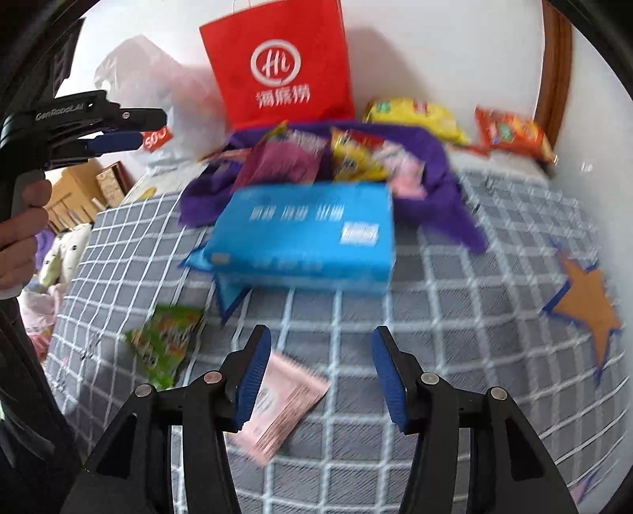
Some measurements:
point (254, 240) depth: 0.187 meters.
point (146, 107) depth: 0.283 meters.
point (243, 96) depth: 0.335 meters.
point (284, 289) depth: 0.220 meters.
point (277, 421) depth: 0.139 meters.
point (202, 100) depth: 0.342 meters.
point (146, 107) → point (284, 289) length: 0.431 meters.
